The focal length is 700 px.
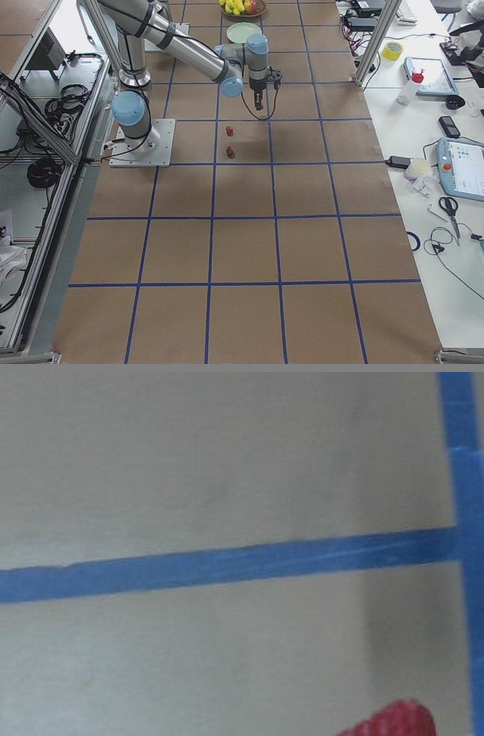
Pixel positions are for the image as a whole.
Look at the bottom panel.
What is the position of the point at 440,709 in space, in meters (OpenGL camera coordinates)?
(0.058, -0.046, -0.201)

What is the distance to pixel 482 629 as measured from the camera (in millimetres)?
197

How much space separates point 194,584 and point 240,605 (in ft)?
0.049

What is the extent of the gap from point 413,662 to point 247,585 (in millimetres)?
53

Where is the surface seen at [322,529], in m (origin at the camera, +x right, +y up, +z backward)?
(0.023, 0.007, -0.200)

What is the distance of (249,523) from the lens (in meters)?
0.202

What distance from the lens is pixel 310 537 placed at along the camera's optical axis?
0.658 feet

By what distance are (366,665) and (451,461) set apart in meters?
0.064

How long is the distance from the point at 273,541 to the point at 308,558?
0.011 metres

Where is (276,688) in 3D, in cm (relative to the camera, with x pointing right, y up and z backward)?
(1.0, -3.9, -20.6)

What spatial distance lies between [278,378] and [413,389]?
0.126ft

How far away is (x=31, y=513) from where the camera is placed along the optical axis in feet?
0.683

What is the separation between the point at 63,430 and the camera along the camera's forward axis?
205 millimetres

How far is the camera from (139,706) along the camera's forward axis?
21.0 centimetres

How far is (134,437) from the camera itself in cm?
20.3

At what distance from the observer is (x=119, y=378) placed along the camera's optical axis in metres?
0.202

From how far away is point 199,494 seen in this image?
7.98 inches

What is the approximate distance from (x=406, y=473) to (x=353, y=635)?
0.049 m
